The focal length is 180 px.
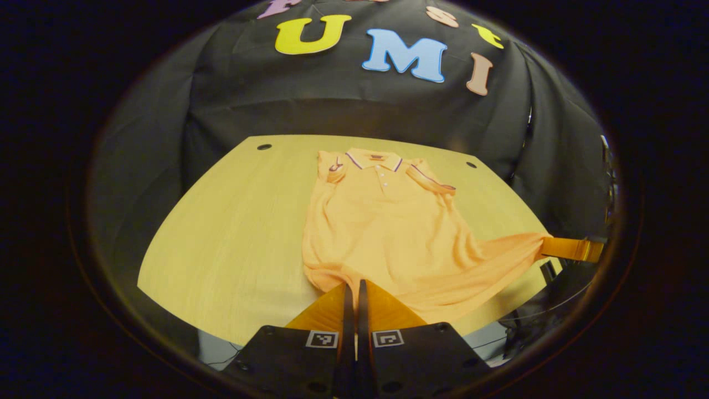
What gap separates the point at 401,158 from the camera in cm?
56.5

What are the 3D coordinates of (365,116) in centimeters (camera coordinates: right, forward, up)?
(4.3, 70.5, 44.5)

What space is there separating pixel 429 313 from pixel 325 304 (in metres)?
0.168

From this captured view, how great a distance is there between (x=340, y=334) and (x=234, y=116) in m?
0.992

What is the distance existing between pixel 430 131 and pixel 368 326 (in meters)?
0.899

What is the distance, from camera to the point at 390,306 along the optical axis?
100 millimetres

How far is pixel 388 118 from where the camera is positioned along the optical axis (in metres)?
0.712

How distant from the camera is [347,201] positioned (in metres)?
0.379

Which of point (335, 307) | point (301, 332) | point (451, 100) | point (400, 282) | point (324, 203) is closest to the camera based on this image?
point (301, 332)

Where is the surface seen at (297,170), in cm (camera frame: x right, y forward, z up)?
(-16.3, 47.0, 10.6)

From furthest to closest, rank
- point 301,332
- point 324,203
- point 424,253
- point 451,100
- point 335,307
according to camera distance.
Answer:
point 451,100, point 324,203, point 424,253, point 335,307, point 301,332

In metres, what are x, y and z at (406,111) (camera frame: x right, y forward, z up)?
(0.231, 0.686, 0.477)

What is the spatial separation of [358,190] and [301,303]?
0.300 m

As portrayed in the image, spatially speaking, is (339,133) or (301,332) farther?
(339,133)

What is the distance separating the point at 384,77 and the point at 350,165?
0.522 meters

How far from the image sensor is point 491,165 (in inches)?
30.83

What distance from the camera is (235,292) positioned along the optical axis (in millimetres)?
189

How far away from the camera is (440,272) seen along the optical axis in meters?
0.254

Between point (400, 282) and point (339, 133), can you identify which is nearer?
point (400, 282)

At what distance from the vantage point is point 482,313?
0.568ft

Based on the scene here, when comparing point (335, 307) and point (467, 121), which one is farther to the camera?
point (467, 121)

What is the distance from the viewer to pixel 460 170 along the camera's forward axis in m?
0.582

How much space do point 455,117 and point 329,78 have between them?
622 mm
